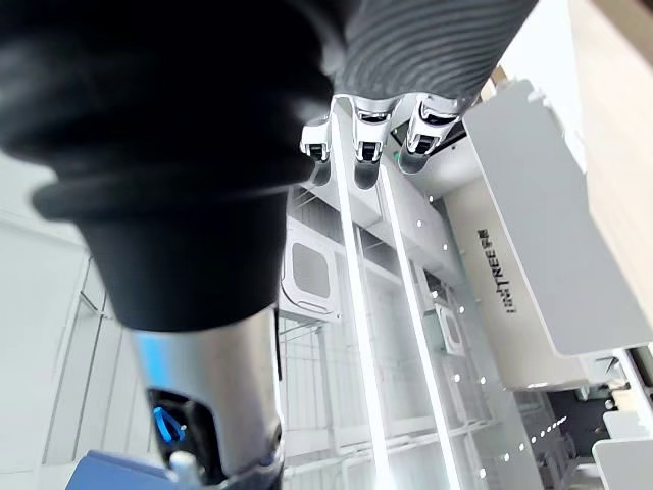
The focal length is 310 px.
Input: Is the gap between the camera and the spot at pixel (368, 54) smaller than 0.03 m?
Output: No
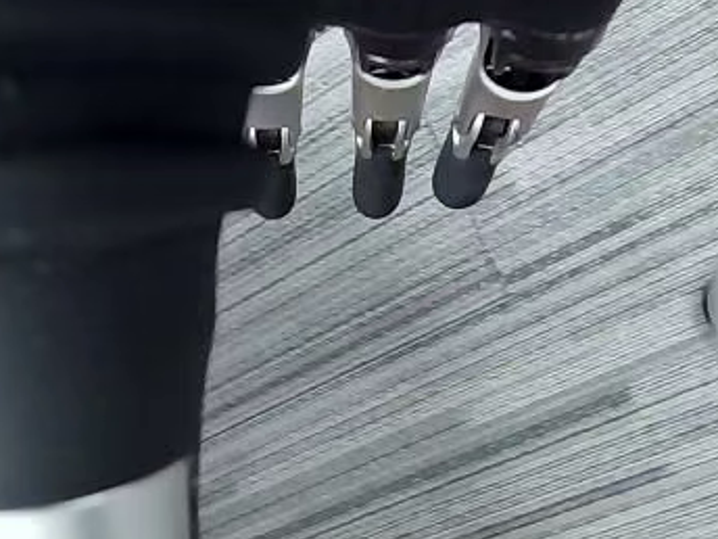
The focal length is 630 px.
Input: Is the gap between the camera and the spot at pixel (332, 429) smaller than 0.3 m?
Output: No
